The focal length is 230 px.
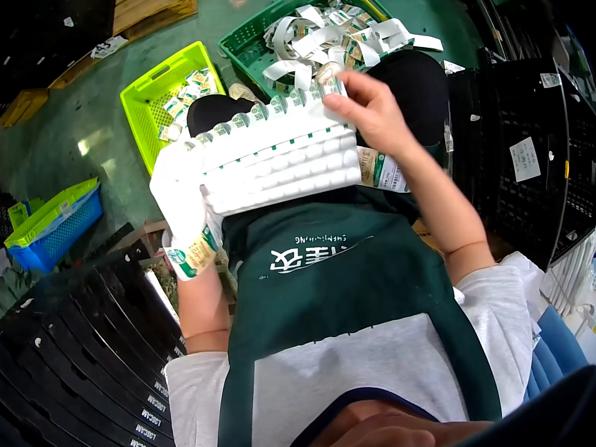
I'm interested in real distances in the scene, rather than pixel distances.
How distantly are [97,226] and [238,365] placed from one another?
140.7 cm

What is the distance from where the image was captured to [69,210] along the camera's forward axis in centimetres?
66.2

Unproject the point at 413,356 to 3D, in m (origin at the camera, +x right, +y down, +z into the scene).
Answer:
(0.106, 0.116, 0.163)

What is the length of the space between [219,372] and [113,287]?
0.966 feet

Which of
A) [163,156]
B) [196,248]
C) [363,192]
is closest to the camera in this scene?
[163,156]

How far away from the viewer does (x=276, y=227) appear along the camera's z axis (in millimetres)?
380

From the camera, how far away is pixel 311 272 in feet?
0.846

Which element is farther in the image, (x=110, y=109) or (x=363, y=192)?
(x=110, y=109)

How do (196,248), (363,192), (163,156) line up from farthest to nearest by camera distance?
1. (363,192)
2. (196,248)
3. (163,156)

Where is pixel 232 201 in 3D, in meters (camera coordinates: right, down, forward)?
(-0.089, -0.029, 0.307)

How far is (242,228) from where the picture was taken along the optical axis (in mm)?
413

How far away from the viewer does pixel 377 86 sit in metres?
0.210

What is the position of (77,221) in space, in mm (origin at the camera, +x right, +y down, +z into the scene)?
(-1041, -11, 732)

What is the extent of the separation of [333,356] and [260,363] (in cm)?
7.1

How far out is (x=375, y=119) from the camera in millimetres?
218

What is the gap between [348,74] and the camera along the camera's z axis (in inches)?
8.27

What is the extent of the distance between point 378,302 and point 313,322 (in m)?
0.064

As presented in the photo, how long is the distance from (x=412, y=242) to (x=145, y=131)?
100.2 centimetres

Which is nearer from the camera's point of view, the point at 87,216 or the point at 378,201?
the point at 378,201

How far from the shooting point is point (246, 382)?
18.2 centimetres

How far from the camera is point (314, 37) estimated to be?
0.662 metres

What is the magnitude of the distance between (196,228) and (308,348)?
7.06 inches
